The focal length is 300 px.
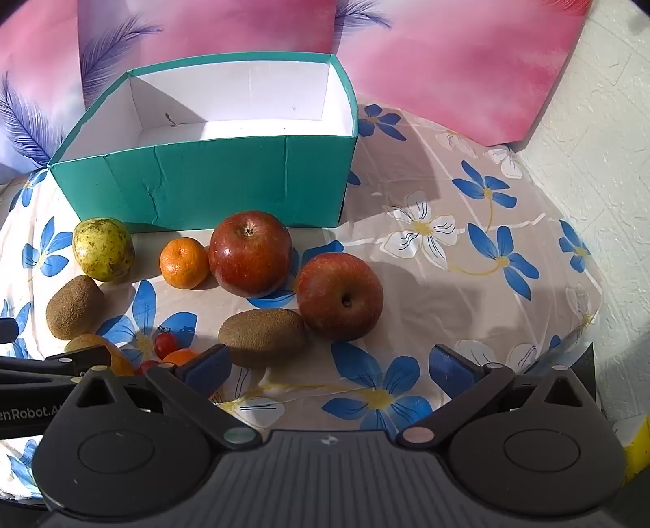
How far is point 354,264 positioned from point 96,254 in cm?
21.4

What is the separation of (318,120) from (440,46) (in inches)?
9.12

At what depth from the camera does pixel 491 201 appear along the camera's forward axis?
35.8cm

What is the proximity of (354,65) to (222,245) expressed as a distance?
0.406 m

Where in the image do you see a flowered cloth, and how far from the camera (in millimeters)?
(447, 252), 303 millimeters

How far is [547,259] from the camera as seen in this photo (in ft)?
1.054

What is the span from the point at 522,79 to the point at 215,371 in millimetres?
513

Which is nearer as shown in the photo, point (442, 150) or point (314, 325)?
point (314, 325)

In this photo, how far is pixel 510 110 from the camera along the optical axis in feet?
1.183

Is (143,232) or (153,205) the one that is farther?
(143,232)

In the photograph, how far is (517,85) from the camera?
1.063 ft

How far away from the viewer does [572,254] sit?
13.28 inches

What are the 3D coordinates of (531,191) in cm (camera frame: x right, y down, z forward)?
(31.9, -13.1, 38.6)

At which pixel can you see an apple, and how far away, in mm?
(339, 297), 210 mm

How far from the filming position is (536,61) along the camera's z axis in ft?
0.912

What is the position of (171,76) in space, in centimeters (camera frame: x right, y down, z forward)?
(-20.4, -25.9, 29.3)

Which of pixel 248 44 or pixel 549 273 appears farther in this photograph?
pixel 248 44

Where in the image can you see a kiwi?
(262, 337)

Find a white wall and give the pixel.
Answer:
(601, 142)

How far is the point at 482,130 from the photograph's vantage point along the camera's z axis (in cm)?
41.2

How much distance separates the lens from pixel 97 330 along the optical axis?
215mm
